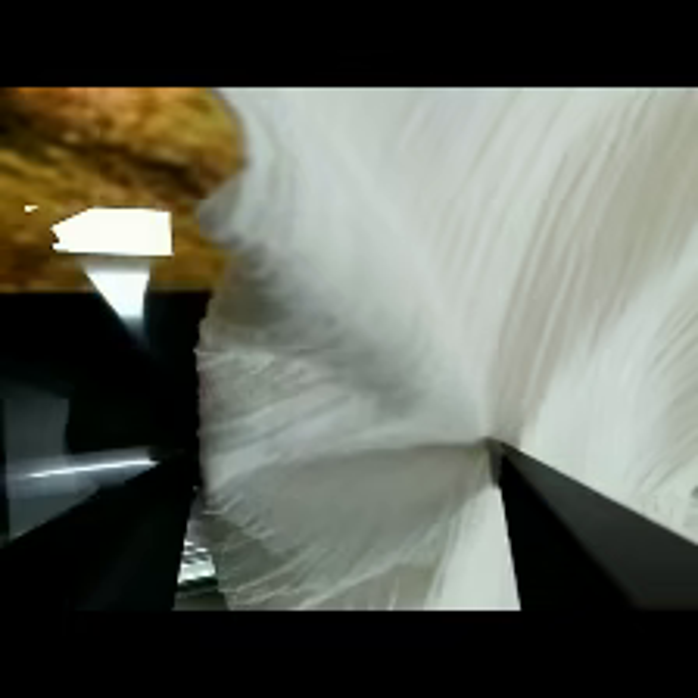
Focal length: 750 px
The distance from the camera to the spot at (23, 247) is 112 mm.
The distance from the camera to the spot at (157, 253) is 120 mm.
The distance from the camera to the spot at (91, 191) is 110 mm.
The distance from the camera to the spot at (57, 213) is 111 mm.
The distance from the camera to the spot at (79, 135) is 104 mm.
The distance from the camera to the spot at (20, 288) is 116 mm.
